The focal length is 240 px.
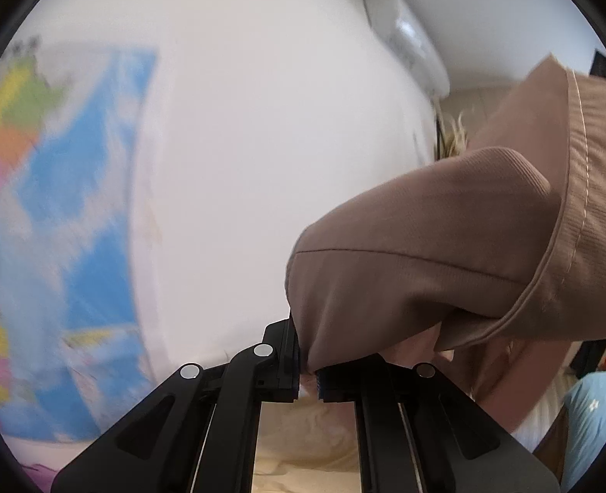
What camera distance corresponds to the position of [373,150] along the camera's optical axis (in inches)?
26.45

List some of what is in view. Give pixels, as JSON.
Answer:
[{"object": "light-blue cloth", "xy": [591, 416]}, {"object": "tan garment", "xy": [440, 250]}]

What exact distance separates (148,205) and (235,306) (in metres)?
0.200

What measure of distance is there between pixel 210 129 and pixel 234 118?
0.052m

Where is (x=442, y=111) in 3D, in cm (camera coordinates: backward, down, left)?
(-127.2, -93.9, -96.8)

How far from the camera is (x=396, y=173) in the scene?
0.773m

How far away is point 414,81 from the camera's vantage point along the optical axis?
1083 millimetres

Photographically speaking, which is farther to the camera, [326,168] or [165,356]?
[326,168]

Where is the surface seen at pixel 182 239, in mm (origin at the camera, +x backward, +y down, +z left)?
(-304, -9, 168)

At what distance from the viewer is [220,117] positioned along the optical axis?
0.339 metres

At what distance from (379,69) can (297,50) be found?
52.1cm

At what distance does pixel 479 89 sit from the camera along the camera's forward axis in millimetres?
1100

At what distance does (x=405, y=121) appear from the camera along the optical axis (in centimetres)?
88.3

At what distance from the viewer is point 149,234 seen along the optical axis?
0.887 ft

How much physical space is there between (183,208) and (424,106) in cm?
145.0

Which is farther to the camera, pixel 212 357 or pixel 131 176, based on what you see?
pixel 212 357

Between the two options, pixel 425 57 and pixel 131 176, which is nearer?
pixel 131 176

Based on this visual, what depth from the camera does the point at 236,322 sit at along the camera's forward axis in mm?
356
